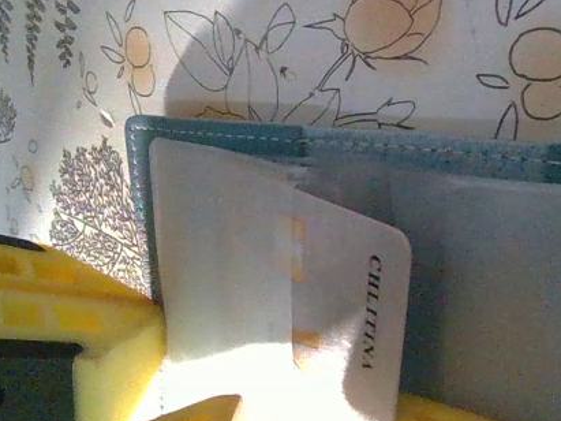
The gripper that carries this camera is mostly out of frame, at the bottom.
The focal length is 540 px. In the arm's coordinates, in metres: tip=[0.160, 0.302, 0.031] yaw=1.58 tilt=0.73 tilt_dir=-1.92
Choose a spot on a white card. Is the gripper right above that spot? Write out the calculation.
White card: at (335, 300)
Spot straight below the gripper: (320, 413)
Offset right in the picture ~ 0.006 m
Offset up in the picture ~ 0.024 m
Picture right, in the arm's axes = (cos(yaw), sin(yaw)) = (cos(1.58), sin(1.58)) = (-0.009, 1.000)
Picture up, in the arm's axes = (-sin(yaw), cos(yaw)) = (-1.000, -0.009)
Move = offset right * picture right + offset up * picture up = 0.006 * (-0.009, 1.000) + 0.024 * (-1.000, -0.009) = (-0.024, 0.006) m
Target = tip + move = (0.160, 0.302) + (-0.024, 0.006) = (0.136, 0.308) m
Distance to move = sqrt((-0.024)**2 + 0.006**2) = 0.025 m
Lined up (within 0.02 m)? 0.025 >= 0.02, so no
